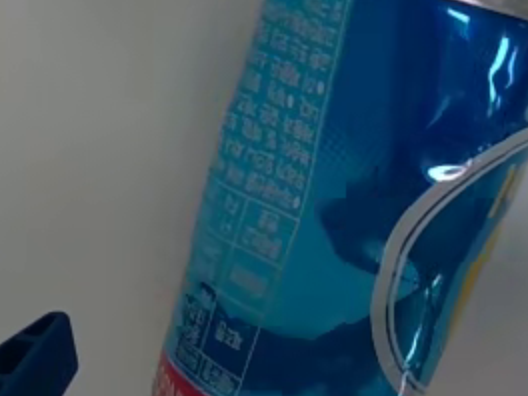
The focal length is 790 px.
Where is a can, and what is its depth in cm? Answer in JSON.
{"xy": [377, 131], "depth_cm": 11.2}
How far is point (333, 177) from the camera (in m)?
0.12
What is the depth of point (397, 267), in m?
0.12
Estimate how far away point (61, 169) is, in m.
0.17
